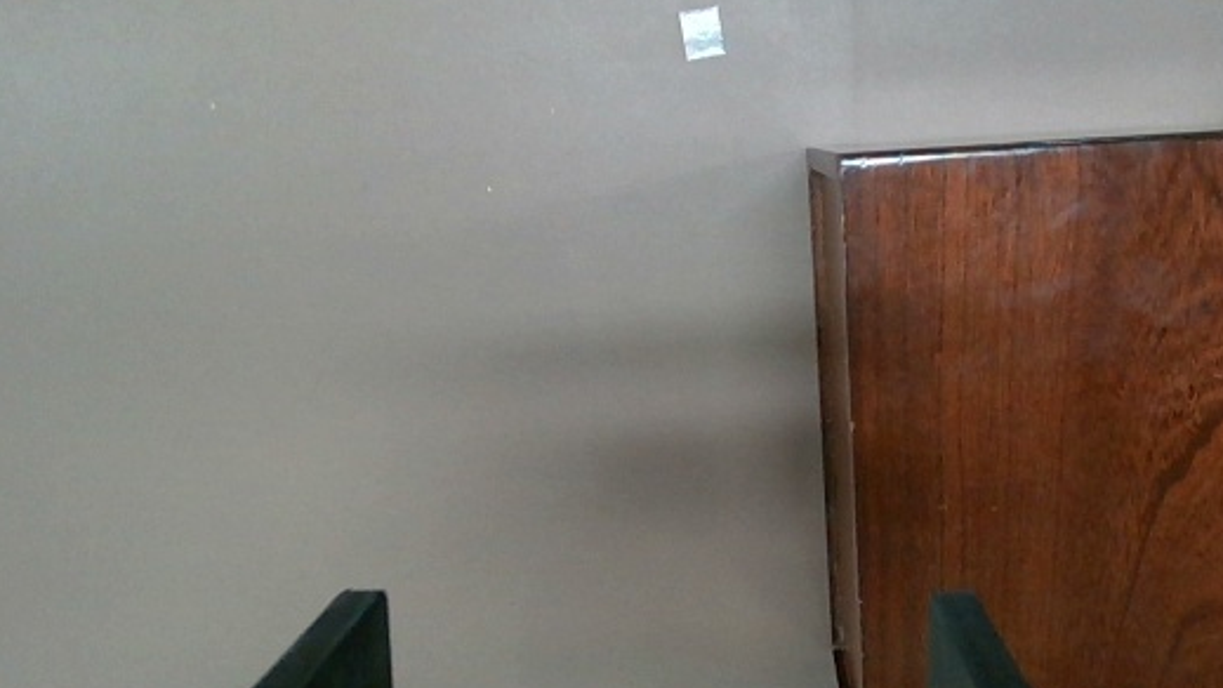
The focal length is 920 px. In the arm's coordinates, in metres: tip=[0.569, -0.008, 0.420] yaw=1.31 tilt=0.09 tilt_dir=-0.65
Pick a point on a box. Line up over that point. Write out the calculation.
Box: at (1160, 458)
Where the gripper would land: (726, 261)
Gap right in the image ≈ 0.186 m
Gap up in the image ≈ -0.053 m
Image right, in the arm's axes = (cos(yaw), sin(yaw)) = (cos(1.31), sin(1.31)) = (0.258, 0.966)
Image up, in the arm's axes = (-sin(yaw), cos(yaw)) = (-0.966, 0.258)
Move = gap right × image right + gap up × image up = 0.186 × (0.258, 0.966) + (-0.053) × (-0.966, 0.258) = (0.099, 0.166) m
New position = tip + move = (0.569, -0.008) + (0.099, 0.166) = (0.668, 0.158) m
Distance to move = √(0.099² + 0.166²) = 0.193 m
Lined up to begin with (within 0.02 m)? 0.193 ≥ 0.02, so no
